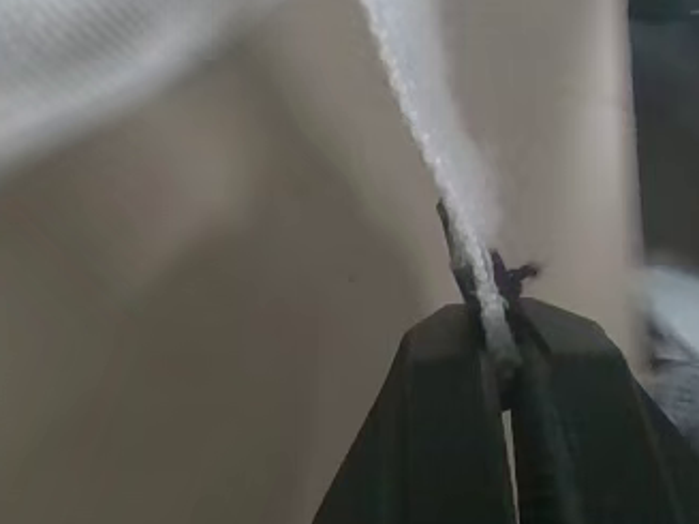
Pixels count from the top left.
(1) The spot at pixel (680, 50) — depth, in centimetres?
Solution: 85.9 centimetres
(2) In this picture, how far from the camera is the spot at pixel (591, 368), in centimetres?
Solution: 7.5 centimetres
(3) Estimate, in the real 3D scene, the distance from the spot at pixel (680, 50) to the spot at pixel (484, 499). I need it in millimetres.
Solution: 897 millimetres
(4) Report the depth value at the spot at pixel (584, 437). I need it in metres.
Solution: 0.068 metres
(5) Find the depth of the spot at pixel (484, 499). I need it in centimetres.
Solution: 6.3 centimetres
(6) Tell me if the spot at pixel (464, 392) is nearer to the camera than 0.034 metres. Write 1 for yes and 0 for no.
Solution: 0
